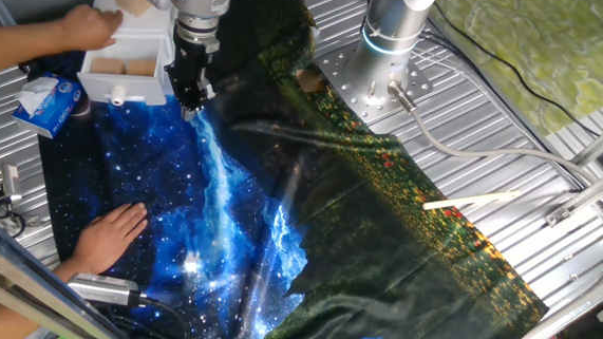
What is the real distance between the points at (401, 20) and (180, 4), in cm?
47.0
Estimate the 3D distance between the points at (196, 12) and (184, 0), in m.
0.026
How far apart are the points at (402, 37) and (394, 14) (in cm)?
6.8
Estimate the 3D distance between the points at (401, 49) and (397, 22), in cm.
8.4
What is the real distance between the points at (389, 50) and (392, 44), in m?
0.018
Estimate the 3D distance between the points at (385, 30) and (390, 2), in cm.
6.8
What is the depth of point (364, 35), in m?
1.098
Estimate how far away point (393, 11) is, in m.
0.981
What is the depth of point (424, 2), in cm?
95.4
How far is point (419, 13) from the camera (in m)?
0.981
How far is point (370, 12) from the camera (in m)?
1.048
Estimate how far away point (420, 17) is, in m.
0.996
